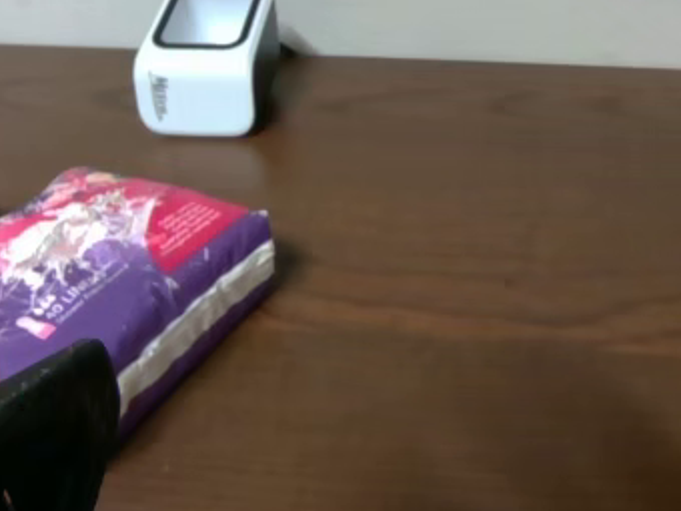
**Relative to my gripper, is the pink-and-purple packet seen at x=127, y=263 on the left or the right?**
left

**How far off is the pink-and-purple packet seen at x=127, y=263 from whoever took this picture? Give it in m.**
0.274 metres

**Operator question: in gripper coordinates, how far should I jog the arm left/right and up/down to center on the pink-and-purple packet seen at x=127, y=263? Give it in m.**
left by 0.131 metres and down by 0.082 metres

